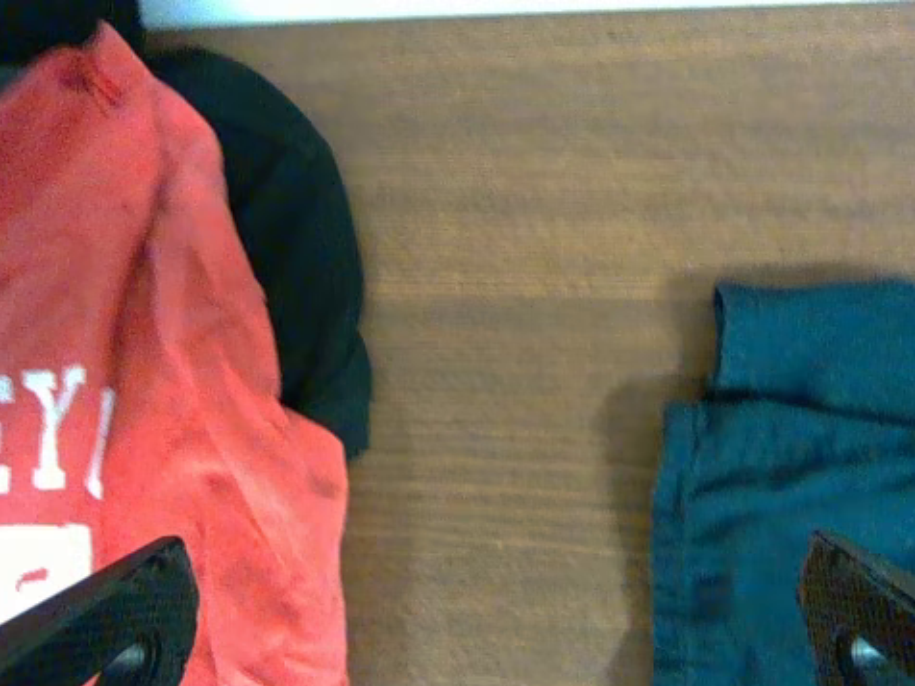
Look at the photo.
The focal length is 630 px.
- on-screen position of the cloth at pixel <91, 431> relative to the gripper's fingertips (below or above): above
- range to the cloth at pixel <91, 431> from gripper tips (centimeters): 18.9
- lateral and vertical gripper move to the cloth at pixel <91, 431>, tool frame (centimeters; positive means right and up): (-14.3, -5.0)
